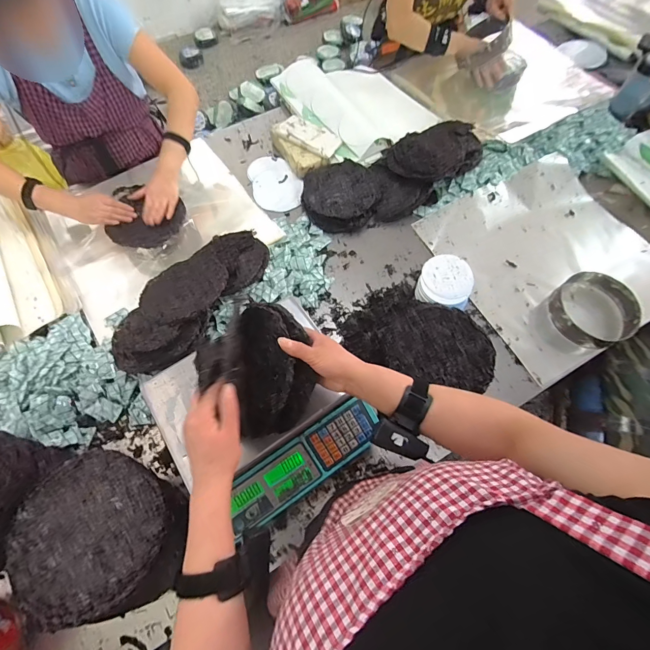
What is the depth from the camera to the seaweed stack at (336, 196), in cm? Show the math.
Opposite edges: (301, 196), (380, 196)
True span parallel to the image plane ≈ 22.1 cm
Span in the image = 380 − 301 = 79 px
Focal length ≈ 350 px
Depth = focal length × true span / span in the image = 350 × 22.1 / 79 = 97.9 cm
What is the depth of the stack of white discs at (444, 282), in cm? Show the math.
Opposite edges: (419, 275), (473, 286)
True span parallel to the image plane ≈ 13.7 cm
Span in the image = √((473 − 419)² + (286 − 275)²) = 55 px
Depth = focal length × true span / span in the image = 350 × 13.7 / 55 = 87.2 cm
